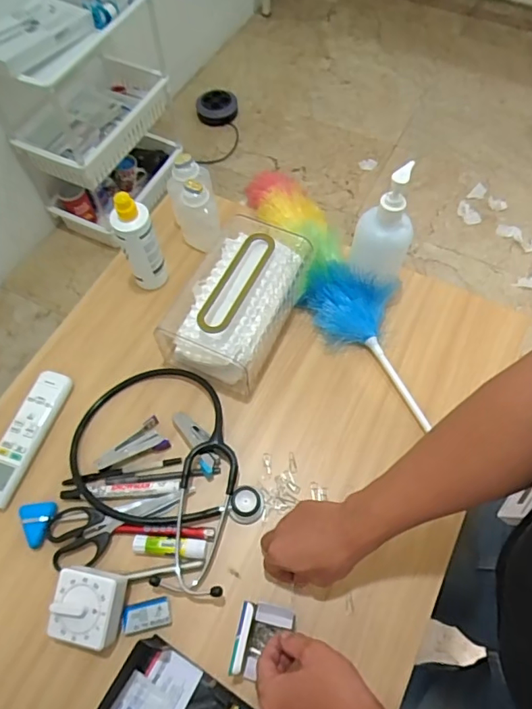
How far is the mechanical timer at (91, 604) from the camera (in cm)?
53.8
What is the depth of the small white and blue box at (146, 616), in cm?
55.0
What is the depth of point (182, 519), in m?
0.599
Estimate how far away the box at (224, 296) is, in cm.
68.4
